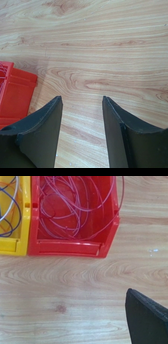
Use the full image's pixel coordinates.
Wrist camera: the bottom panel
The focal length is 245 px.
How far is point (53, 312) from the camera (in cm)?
37.8
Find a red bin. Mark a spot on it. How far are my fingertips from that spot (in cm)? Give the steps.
Where the fingertips would meet: at (60, 295), depth ≈ 14.9 cm
Red bin: at (66, 248), depth ≈ 35.8 cm
Forward = object depth − fingertip depth = 35.8 − 14.9 = 20.9 cm
Right of the fingertips ≈ 0.8 cm
Down from the fingertips ≈ -4.2 cm
Total distance = √(forward² + right² + down²) = √(20.9² + 0.8² + (-4.2)²) = 21.3 cm
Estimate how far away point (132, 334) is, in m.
0.133
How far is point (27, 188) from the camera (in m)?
0.314
